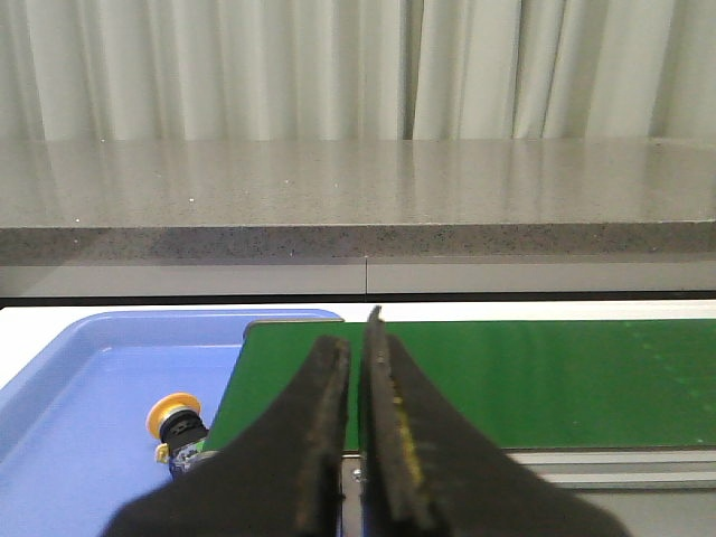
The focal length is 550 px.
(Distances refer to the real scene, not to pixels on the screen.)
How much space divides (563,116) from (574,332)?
0.859 metres

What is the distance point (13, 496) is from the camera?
358mm

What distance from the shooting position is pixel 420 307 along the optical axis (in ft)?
2.062

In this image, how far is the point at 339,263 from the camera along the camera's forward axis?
0.629 meters

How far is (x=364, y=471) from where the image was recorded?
107 mm

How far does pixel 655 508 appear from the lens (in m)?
0.316

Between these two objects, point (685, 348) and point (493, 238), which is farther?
point (493, 238)

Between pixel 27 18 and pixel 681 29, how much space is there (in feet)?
4.309

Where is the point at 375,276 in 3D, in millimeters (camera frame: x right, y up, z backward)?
(19, -39, -636)

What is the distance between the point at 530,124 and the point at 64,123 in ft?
3.197

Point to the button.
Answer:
(178, 421)

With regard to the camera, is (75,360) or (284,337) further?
(75,360)

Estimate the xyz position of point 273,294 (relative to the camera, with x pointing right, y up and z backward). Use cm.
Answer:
(-10.1, -6.0, -64.7)

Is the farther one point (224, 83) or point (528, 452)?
point (224, 83)

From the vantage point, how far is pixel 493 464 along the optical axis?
0.069m

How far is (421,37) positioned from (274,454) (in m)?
1.142

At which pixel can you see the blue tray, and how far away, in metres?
(79, 448), 0.405 metres

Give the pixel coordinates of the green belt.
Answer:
[527, 376]

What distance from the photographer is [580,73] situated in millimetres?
1154

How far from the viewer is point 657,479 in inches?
12.09
